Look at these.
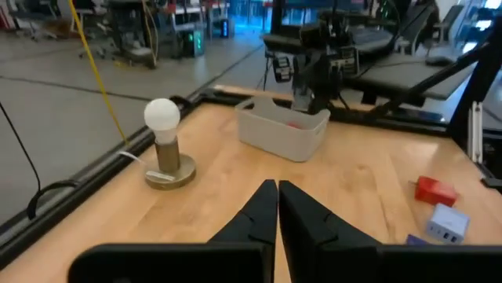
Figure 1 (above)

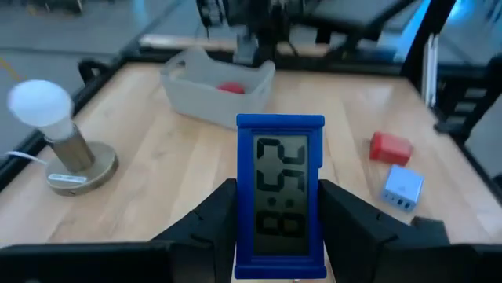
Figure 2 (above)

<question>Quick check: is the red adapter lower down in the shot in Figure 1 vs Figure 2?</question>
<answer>Yes.</answer>
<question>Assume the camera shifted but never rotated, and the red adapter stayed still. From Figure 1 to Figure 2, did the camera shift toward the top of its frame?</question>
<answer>No.</answer>
